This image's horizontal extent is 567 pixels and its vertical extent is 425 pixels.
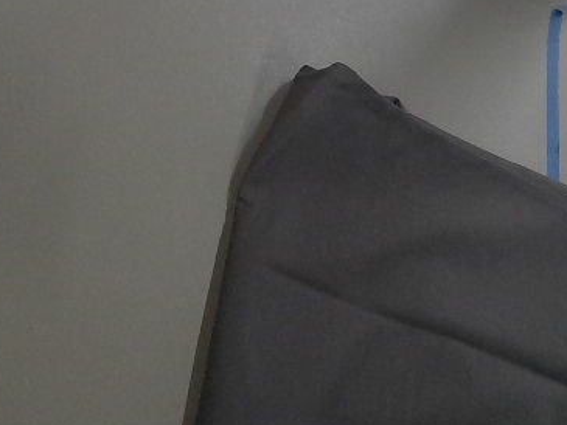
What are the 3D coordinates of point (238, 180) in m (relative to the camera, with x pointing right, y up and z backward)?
(-0.021, 0.015, -0.336)

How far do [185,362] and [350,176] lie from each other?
4.90 inches

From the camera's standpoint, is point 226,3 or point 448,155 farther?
point 448,155

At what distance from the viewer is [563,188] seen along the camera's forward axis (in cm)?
43.1

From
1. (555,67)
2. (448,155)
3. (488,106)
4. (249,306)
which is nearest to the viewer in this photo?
(249,306)

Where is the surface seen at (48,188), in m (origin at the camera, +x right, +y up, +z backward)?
(-0.095, 0.010, -0.295)

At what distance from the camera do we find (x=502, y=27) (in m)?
0.447

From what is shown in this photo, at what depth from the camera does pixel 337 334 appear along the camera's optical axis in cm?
33.5

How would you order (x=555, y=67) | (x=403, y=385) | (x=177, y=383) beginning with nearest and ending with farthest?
(x=177, y=383)
(x=403, y=385)
(x=555, y=67)

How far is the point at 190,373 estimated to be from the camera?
0.301 meters

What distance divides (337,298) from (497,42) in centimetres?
20.8

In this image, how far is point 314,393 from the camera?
1.055ft

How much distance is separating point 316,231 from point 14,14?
0.543ft

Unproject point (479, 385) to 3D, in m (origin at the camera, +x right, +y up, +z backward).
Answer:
(0.097, -0.086, -0.363)

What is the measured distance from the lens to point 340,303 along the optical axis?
0.340 meters

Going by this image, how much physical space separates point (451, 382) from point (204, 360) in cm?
12.7

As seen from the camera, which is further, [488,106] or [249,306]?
[488,106]

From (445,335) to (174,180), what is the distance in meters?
0.155

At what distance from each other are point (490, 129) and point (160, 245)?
0.213 meters

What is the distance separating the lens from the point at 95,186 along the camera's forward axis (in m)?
0.305

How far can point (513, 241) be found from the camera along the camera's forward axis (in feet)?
1.315

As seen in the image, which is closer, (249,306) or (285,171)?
(249,306)

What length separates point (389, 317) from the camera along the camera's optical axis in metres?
0.350
